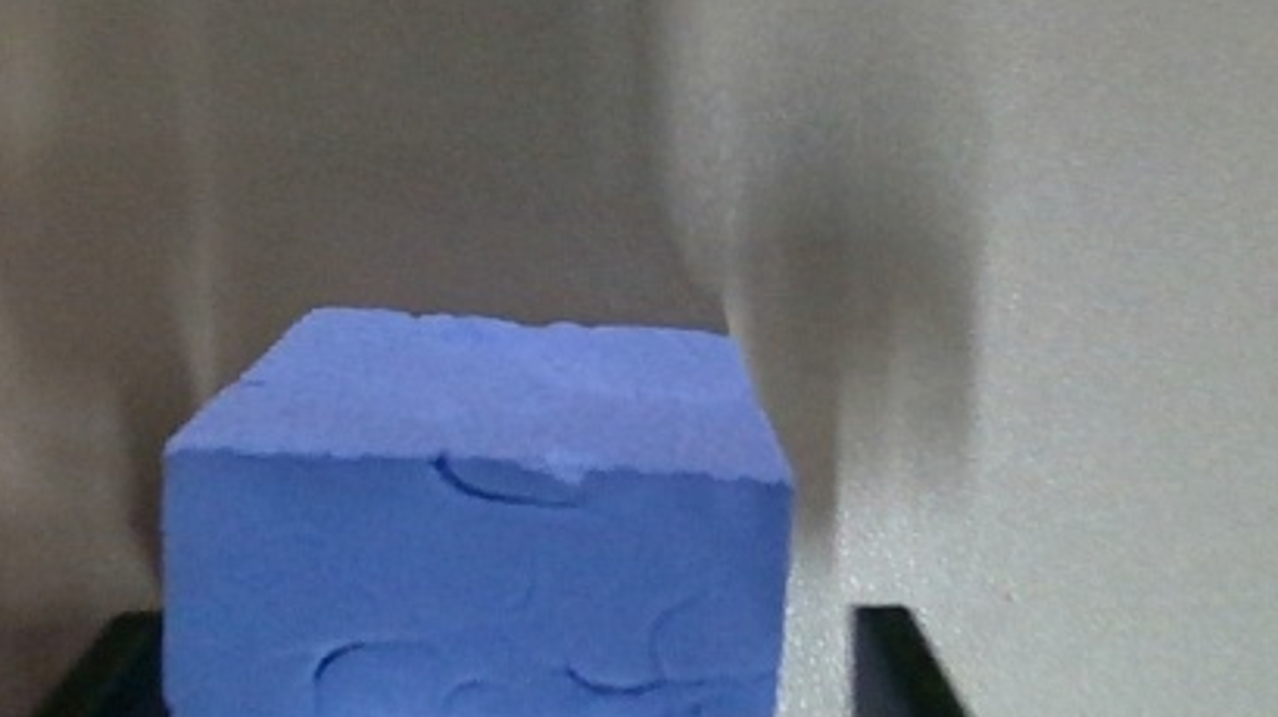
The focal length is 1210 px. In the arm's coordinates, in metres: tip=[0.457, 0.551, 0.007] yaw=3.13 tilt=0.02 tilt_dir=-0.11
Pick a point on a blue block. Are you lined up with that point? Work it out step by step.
Blue block: at (481, 621)
Spot straight below the gripper: (517, 627)
Offset right in the picture ≈ 0.001 m
Offset up in the picture ≈ 0.023 m
Picture right, in the arm's axes = (cos(yaw), sin(yaw)) = (cos(3.13), sin(3.13)) = (-1.000, 0.012)
Picture up, in the arm's axes = (-sin(yaw), cos(yaw)) = (-0.012, -1.000)
Move = offset right × picture right + offset up × picture up = 0.001 × (-1.000, 0.012) + 0.023 × (-0.012, -1.000) = (-0.001, -0.023) m
Goal = tip + move = (0.457, 0.551) + (-0.001, -0.023) = (0.456, 0.528) m
Distance to move = √((-0.001)² + (-0.023)²) = 0.023 m
Lined up (within 0.02 m)? 0.023 ≥ 0.02, so no
